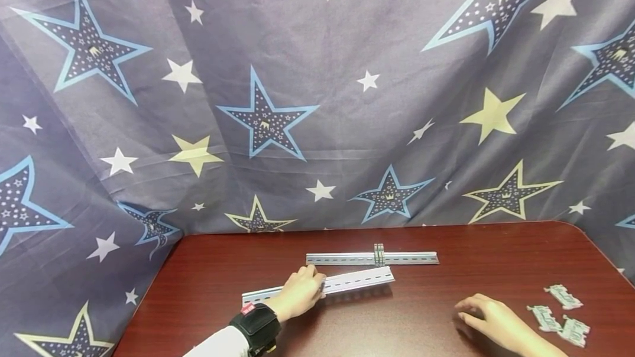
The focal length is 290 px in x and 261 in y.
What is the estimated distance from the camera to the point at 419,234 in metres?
0.726

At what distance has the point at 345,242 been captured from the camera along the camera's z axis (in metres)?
0.738

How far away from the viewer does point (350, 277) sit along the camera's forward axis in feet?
1.860

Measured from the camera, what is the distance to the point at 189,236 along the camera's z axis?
2.618 feet

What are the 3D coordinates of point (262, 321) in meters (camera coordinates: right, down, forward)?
(-0.078, 0.226, 0.396)

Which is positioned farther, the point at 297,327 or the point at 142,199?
the point at 142,199

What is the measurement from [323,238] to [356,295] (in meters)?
0.202

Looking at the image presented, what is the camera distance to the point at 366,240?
0.735 m

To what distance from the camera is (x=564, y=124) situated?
536 millimetres

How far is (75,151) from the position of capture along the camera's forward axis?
527mm

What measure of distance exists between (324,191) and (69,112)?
49.9 cm

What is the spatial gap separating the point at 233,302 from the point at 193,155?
36.8 centimetres

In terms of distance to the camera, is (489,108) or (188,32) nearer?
(188,32)

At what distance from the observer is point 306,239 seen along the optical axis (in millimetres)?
754

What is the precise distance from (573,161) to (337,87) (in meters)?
0.499

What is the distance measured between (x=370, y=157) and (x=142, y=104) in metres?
0.441

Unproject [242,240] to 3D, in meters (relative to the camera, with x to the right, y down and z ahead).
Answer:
(-0.204, 0.189, 0.769)

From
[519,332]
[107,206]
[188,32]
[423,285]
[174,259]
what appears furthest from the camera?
[174,259]

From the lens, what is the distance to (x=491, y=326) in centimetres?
42.6

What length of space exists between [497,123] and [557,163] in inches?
7.43

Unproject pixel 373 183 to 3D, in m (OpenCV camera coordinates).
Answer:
(0.122, 0.013, 0.630)

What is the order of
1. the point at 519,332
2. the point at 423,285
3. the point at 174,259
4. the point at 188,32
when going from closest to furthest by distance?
the point at 519,332 < the point at 188,32 < the point at 423,285 < the point at 174,259

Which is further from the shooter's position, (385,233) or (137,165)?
(385,233)
